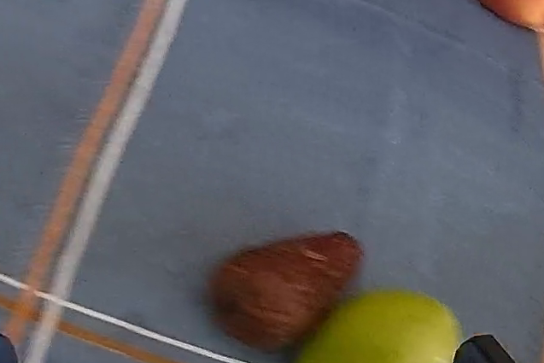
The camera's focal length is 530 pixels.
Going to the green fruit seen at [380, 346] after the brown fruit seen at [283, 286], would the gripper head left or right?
right

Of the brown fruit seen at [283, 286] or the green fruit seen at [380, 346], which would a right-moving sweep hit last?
the green fruit

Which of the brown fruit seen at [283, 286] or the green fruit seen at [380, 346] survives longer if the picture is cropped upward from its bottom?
the brown fruit

